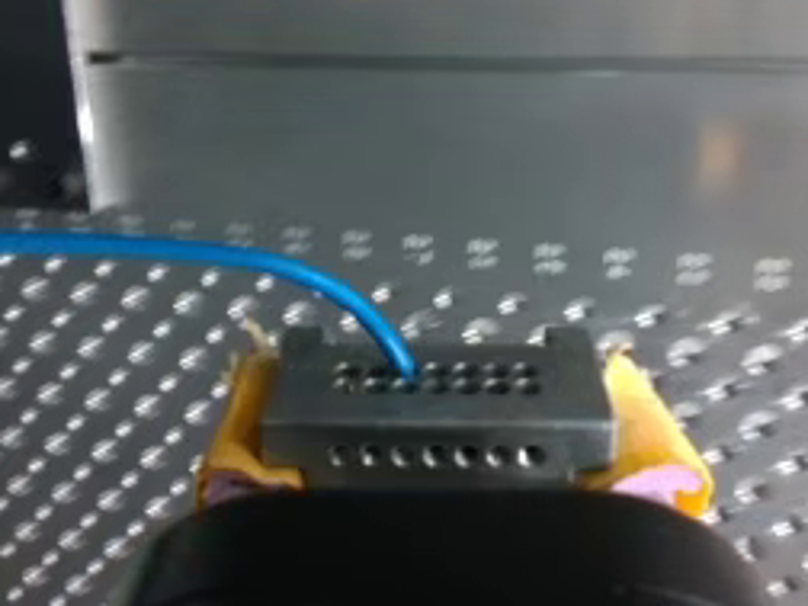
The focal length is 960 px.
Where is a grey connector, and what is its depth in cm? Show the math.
Position in the image: (434, 395)
Edge pixels: (264, 407), (610, 407)
Size in the image = 610 − 264 = 346 px
Real size ≈ 4.1 cm
Depth = focal length × real size / size in the image = 960 × 4.1 / 346 = 11.4 cm
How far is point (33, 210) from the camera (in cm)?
32.6
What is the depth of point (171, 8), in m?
0.29
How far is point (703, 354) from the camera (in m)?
0.27
